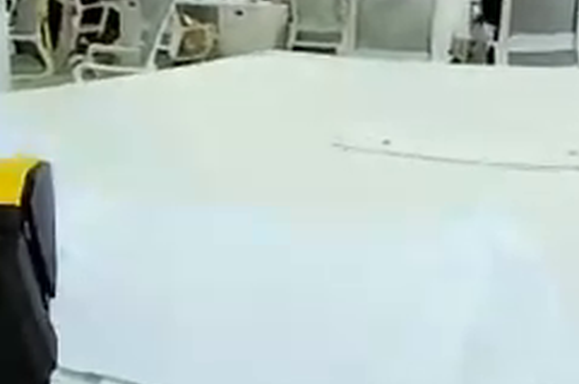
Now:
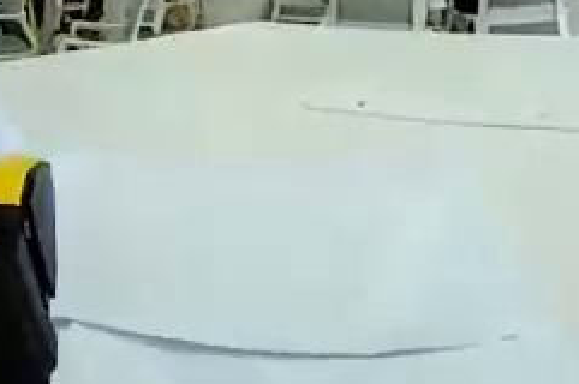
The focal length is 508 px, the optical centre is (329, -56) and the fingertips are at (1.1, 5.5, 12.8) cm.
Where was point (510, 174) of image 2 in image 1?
[536, 216]
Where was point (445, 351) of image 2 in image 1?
out of view
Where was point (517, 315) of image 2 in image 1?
[549, 369]
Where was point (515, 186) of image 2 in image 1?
[541, 229]
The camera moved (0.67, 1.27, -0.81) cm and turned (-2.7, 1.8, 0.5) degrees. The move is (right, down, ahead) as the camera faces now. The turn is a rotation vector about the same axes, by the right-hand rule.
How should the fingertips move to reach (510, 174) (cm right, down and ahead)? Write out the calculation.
Same point in image 1: (536, 216)
Lens distortion: too large to triangulate
Estimated depth ~ 33.2 cm
Right of the camera ~ 13.4 cm
Down from the camera ~ 17.1 cm
Offset = (right, down, depth) - fingertips = (13.4, 17.1, 33.2) - (1.1, 5.5, 12.8) = (12.3, 11.6, 20.4) cm
Between the fingers? no
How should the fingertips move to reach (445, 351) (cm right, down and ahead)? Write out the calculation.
Same point in image 1: out of view, so can't triangulate
Estimated depth ~ 15.3 cm
Right of the camera ~ 4.7 cm
Down from the camera ~ 16.7 cm
Offset = (right, down, depth) - fingertips = (4.7, 16.7, 15.3) - (1.1, 5.5, 12.8) = (3.6, 11.2, 2.5) cm
Between the fingers? no
